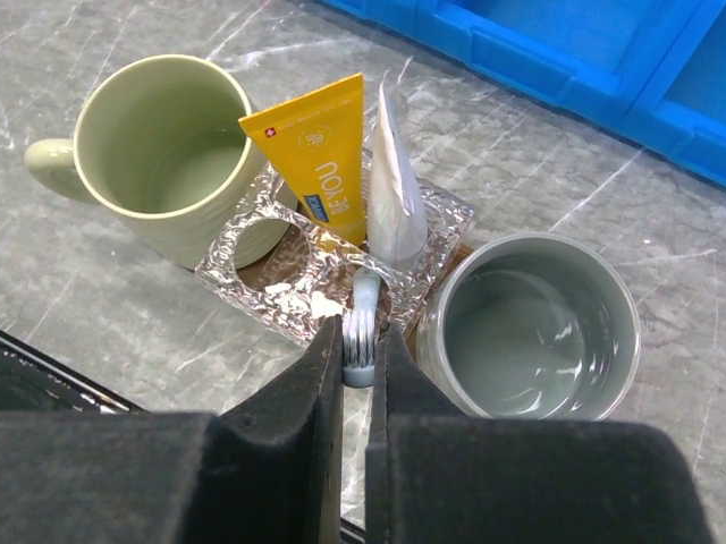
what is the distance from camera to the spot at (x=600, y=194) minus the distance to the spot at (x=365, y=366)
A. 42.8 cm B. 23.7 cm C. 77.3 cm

B.

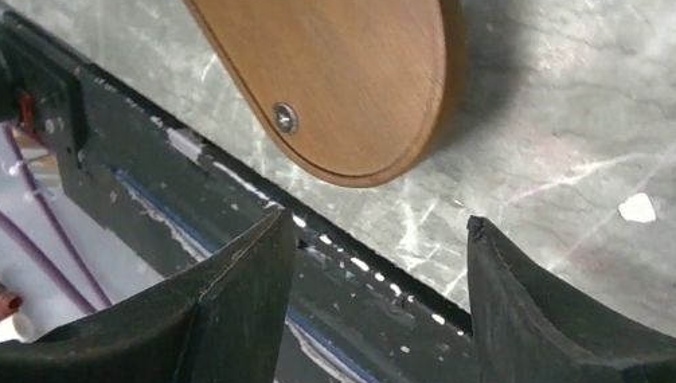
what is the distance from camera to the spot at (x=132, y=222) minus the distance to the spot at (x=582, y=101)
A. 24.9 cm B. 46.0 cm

A.

